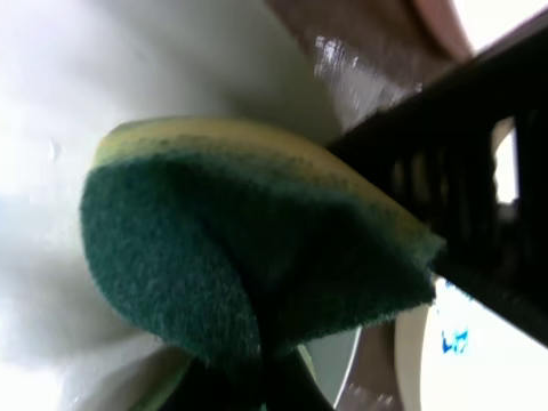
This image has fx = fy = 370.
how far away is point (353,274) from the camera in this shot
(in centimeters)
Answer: 7.9 cm
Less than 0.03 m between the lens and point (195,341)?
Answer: no
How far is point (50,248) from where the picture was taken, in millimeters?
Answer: 80 mm
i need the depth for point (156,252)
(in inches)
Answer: 2.9 in
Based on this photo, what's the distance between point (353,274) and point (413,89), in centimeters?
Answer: 8.2 cm
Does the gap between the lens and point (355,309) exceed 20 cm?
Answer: no
